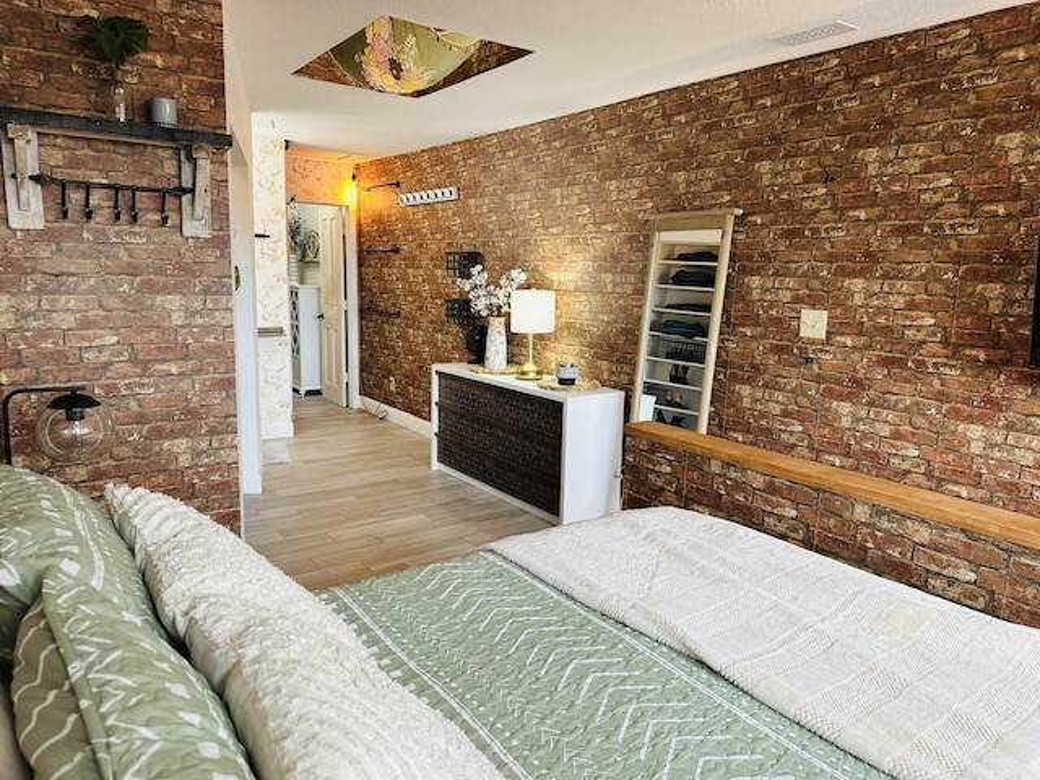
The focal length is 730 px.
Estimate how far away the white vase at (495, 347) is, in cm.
522.3
